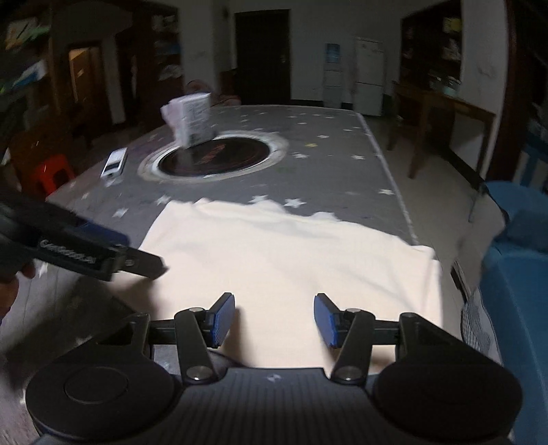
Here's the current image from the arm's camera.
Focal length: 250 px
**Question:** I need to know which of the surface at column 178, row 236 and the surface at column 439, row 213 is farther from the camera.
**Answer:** The surface at column 439, row 213.

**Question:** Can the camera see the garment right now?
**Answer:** Yes

